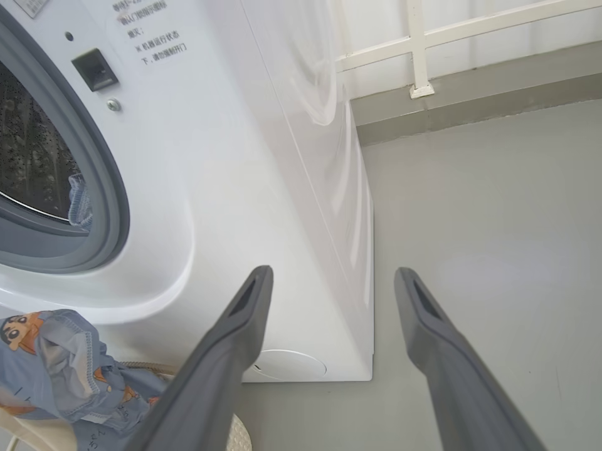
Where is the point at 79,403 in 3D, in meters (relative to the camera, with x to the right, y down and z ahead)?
(-0.206, 0.166, 0.290)

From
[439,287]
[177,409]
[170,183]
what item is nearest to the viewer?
[177,409]

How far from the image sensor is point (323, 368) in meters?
0.38

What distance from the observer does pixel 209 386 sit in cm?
6.4

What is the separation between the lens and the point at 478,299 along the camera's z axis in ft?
1.48

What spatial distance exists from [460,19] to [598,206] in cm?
62.2

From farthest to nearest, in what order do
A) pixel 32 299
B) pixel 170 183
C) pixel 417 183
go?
pixel 417 183
pixel 32 299
pixel 170 183

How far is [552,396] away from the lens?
0.33 m

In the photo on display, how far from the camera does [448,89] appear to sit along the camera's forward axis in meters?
0.87

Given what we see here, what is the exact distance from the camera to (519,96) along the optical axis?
2.475ft

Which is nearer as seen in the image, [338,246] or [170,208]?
[170,208]

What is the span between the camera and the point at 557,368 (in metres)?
0.34

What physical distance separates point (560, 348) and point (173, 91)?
19.80 inches

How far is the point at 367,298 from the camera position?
1.469 ft

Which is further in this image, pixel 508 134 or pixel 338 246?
pixel 508 134

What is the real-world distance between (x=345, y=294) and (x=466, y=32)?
2.813 ft

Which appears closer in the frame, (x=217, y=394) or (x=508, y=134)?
(x=217, y=394)

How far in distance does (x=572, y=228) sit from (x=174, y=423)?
0.64 metres

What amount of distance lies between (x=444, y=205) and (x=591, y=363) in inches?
14.29

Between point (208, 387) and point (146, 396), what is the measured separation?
38.7 cm

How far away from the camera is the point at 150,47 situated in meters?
0.16

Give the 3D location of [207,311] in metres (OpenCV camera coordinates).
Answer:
(-0.099, 0.092, 0.332)

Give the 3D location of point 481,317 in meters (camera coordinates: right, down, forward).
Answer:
(0.267, 0.137, 0.428)
